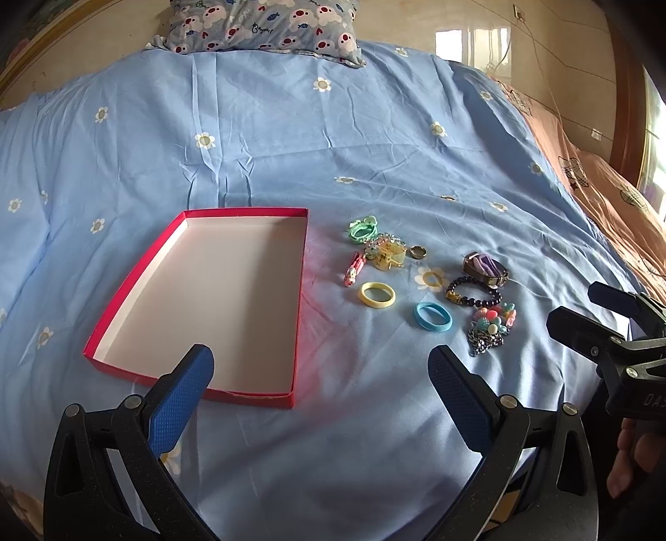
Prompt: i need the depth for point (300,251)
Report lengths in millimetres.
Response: about 330 millimetres

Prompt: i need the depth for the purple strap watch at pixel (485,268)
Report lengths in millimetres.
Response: about 266 millimetres

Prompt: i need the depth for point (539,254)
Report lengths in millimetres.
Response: about 313 millimetres

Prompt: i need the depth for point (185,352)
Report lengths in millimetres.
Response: about 210 millimetres

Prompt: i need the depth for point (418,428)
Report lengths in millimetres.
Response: about 149 millimetres

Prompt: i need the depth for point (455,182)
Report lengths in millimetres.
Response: about 519 millimetres

